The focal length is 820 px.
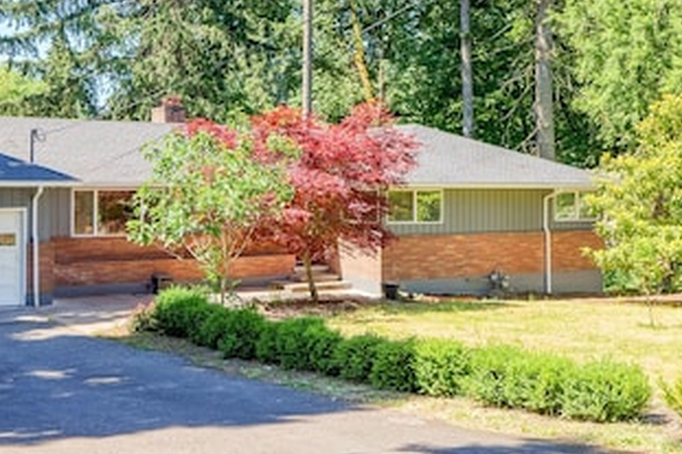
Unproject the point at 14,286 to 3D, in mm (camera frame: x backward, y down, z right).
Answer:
(-17382, 1230, -6885)

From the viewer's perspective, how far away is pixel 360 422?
8567 mm

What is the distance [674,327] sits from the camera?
1561 centimetres

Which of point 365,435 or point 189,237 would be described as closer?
point 365,435

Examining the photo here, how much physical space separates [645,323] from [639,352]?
3632mm

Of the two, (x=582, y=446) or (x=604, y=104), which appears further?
(x=604, y=104)

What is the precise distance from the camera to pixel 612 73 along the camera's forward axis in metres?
23.7

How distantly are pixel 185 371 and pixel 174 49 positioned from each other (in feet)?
65.0

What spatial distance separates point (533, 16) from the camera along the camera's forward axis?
93.5ft

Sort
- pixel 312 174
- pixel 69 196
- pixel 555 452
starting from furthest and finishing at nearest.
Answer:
pixel 69 196
pixel 312 174
pixel 555 452

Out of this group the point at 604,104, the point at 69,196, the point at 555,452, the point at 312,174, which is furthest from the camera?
the point at 604,104

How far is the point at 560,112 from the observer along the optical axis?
29786mm

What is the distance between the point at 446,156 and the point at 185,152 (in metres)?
9.33

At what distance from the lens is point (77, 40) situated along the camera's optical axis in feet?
100

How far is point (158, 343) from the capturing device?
13.4 m

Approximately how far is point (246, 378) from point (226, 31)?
21774 millimetres

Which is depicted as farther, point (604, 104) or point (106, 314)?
point (604, 104)

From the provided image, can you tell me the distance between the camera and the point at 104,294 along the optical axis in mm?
19536

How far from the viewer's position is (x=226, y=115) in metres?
29.3

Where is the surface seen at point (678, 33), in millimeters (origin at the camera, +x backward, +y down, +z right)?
(-22549, -5398, 9424)

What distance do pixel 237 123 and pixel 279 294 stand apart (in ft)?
15.3

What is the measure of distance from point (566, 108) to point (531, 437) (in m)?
23.5

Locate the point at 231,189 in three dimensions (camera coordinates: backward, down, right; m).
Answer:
(-14.30, -0.66, -1.92)
